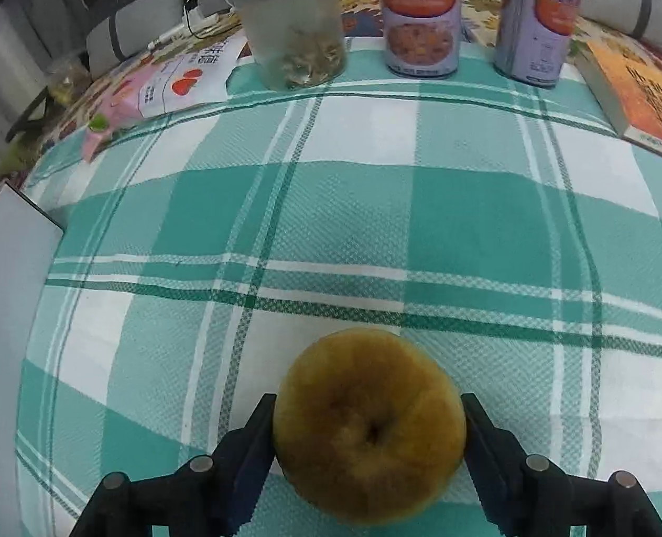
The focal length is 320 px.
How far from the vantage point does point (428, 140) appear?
0.190 m

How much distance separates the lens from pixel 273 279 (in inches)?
6.48

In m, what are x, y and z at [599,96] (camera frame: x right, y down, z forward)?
(0.234, -0.174, 0.187)

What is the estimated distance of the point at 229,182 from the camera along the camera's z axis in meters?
0.208

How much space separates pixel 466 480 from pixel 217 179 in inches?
9.10

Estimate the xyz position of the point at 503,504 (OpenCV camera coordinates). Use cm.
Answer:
(4.1, 5.6, 5.4)

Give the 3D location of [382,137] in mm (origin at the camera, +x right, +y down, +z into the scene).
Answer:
(32, -87, 198)

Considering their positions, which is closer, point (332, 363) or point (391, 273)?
point (332, 363)

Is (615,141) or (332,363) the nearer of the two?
(332,363)

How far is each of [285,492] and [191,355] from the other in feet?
0.277

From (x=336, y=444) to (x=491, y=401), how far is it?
7.6cm

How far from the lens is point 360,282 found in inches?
6.05

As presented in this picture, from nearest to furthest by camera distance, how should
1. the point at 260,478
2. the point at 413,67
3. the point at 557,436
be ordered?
the point at 260,478 < the point at 557,436 < the point at 413,67

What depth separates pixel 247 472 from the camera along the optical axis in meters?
0.071

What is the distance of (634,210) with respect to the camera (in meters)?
0.138

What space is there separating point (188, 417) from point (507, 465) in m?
0.145

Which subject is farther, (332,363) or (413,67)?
(413,67)

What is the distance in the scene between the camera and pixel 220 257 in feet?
0.590

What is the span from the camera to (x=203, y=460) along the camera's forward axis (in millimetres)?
71

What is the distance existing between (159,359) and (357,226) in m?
0.132

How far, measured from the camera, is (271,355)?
0.146 m

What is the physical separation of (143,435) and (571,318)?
0.233 m

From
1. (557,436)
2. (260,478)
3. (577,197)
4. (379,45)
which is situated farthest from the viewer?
(379,45)
